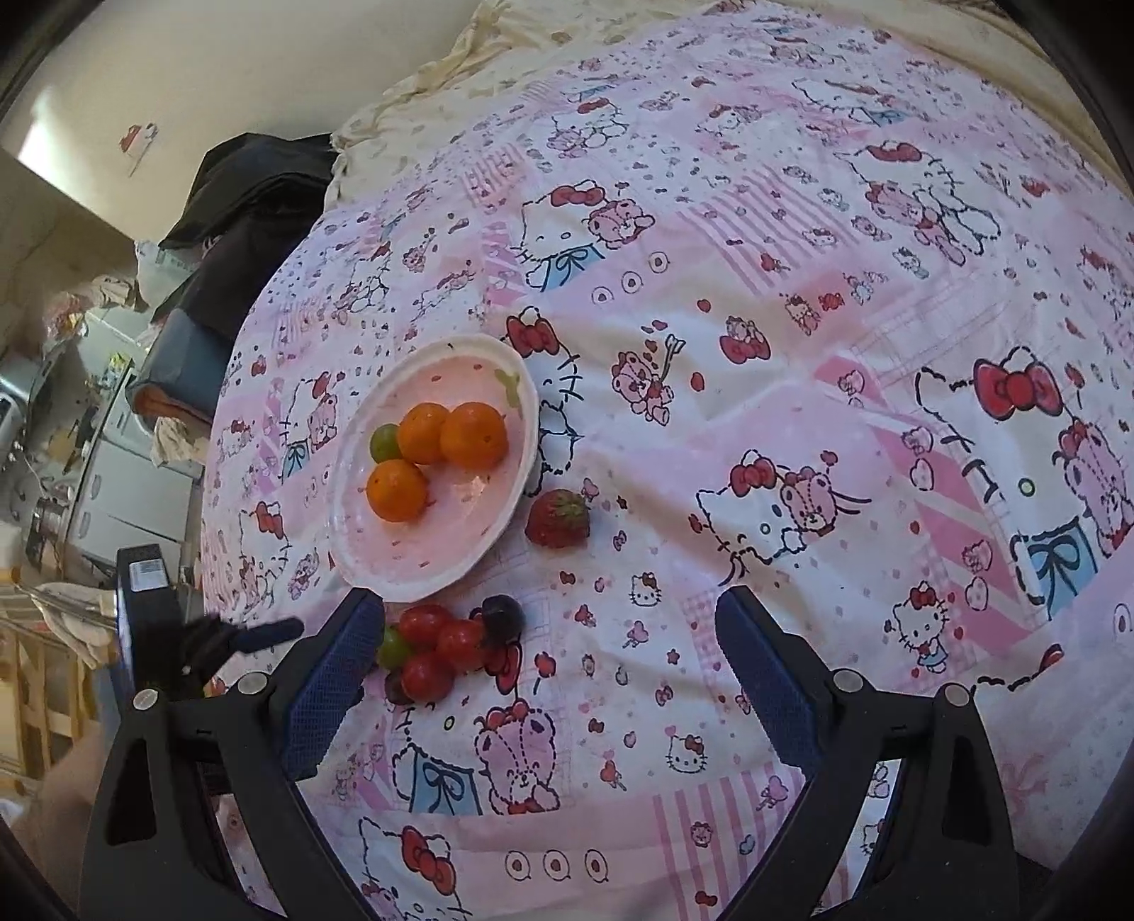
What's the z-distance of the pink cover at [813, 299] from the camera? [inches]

7.5

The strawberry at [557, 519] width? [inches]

1.2

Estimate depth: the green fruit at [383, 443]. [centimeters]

31.7

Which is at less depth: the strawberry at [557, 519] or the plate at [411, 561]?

strawberry

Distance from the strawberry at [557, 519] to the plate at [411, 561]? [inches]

4.9

